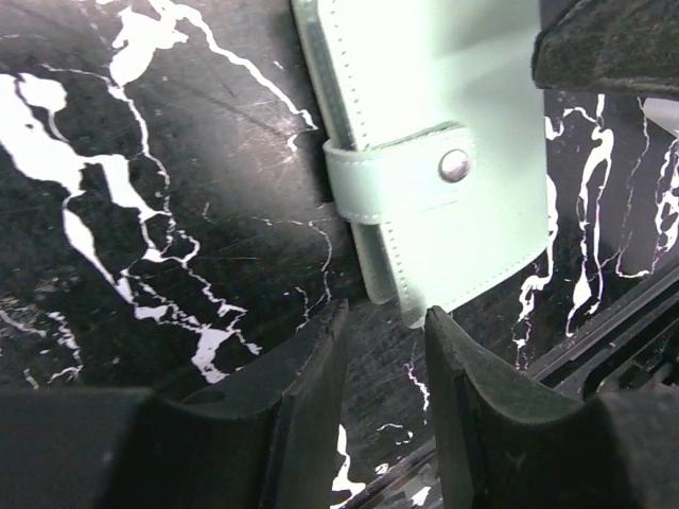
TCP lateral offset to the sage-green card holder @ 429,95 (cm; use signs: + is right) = 1.3
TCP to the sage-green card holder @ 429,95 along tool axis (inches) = 1.3
